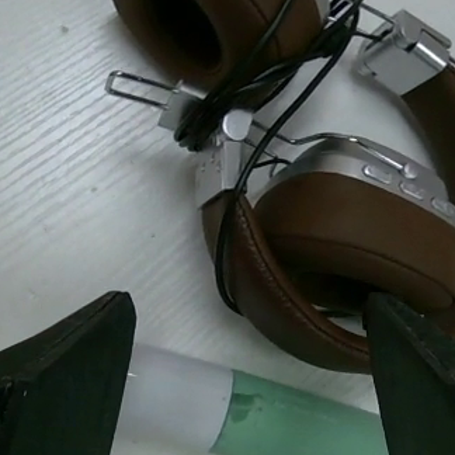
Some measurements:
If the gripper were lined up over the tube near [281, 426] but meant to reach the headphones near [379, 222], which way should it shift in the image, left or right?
right
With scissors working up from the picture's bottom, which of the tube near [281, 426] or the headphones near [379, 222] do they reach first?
the tube
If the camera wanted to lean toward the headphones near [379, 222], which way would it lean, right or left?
right
